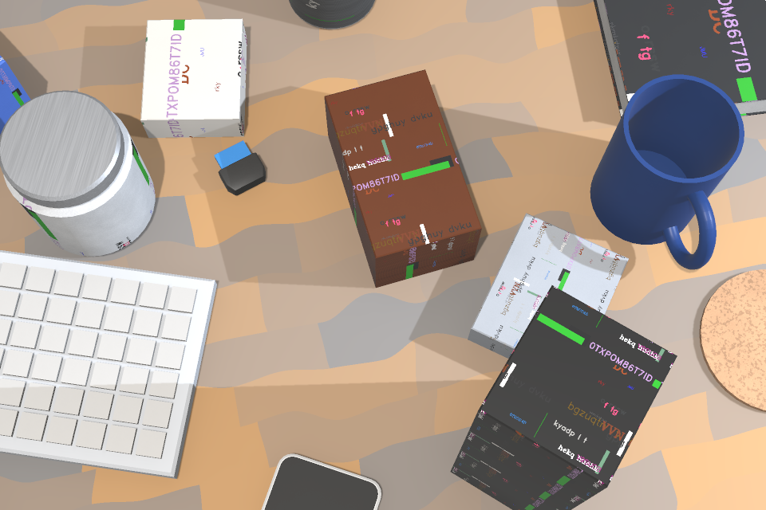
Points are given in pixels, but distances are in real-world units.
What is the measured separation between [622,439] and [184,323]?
1.039ft

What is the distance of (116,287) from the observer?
0.69m

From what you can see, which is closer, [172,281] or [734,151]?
[734,151]

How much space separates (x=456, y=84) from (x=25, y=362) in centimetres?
35.1

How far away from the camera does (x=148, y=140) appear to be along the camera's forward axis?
0.75 m

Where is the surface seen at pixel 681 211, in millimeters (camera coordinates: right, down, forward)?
(188, -27, 667)

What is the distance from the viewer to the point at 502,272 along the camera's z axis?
26.98 inches

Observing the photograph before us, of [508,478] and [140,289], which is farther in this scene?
[140,289]

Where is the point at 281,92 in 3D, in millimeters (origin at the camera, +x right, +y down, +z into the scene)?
(-73, -117, 760)

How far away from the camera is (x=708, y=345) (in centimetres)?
69.5

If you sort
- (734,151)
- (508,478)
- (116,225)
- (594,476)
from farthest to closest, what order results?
(116,225) → (734,151) → (508,478) → (594,476)

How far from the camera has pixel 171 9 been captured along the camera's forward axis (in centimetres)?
78.3

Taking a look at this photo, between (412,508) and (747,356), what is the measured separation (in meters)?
0.24

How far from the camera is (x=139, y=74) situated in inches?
30.10

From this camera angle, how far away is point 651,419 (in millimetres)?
682

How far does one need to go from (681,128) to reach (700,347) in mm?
145

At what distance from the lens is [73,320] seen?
2.257 ft
